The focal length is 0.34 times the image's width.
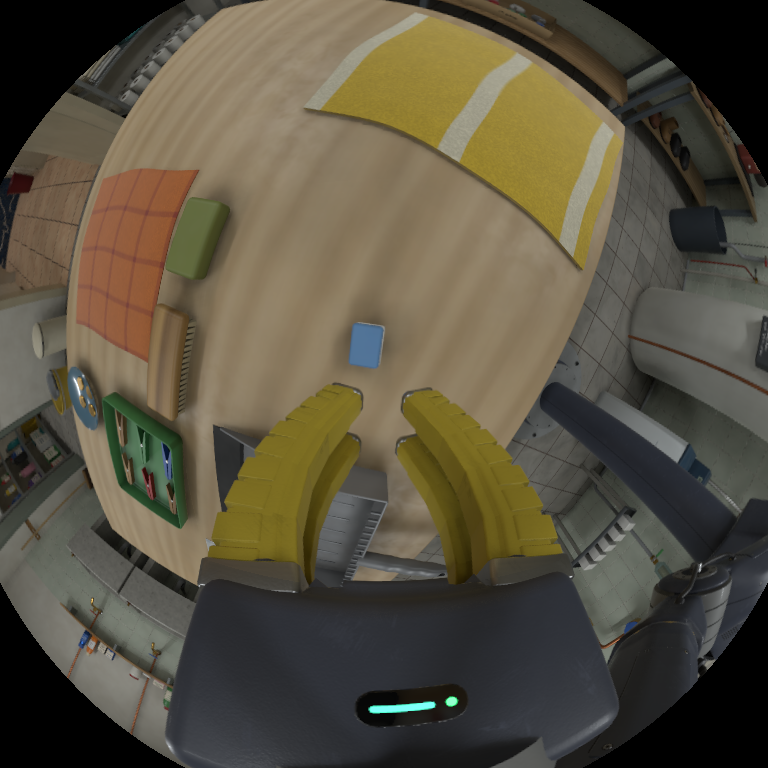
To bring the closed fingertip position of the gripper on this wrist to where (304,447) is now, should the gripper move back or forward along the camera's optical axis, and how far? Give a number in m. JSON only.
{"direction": "back", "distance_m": 0.056}

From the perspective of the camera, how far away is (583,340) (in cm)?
105.0

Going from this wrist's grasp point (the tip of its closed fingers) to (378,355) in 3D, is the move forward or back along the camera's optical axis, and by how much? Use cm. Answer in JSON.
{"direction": "forward", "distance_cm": 6.9}

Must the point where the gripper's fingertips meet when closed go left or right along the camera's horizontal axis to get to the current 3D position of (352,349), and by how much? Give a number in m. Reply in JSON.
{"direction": "left", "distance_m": 0.024}

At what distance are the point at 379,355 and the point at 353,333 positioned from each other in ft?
0.092

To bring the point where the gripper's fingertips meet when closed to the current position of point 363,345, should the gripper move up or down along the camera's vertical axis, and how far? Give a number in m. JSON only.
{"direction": "up", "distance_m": 0.055}

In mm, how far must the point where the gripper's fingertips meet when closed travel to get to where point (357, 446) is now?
18

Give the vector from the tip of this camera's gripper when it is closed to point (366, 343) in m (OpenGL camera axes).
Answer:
(-0.012, 0.056, -0.066)

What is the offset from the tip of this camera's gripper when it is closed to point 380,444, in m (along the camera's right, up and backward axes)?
(-0.002, -0.042, -0.129)

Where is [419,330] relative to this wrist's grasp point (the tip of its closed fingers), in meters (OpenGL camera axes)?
(0.035, 0.072, -0.090)

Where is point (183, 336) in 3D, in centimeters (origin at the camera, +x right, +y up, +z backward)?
(-20.3, 4.8, -20.6)

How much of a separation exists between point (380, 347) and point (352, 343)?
0.023 m

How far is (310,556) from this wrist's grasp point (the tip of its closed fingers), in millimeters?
82

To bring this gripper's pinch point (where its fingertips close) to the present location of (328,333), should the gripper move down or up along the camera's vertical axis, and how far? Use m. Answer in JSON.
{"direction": "up", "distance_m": 0.069}

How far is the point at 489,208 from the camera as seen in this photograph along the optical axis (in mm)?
195

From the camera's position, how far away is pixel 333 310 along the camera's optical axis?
0.743 feet

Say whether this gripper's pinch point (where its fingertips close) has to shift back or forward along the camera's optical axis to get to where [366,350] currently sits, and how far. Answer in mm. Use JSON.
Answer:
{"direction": "forward", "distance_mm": 68}

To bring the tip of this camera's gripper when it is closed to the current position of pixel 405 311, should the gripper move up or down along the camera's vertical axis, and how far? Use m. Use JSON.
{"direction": "up", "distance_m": 0.088}

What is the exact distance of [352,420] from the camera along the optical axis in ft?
0.415

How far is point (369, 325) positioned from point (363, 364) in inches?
1.30
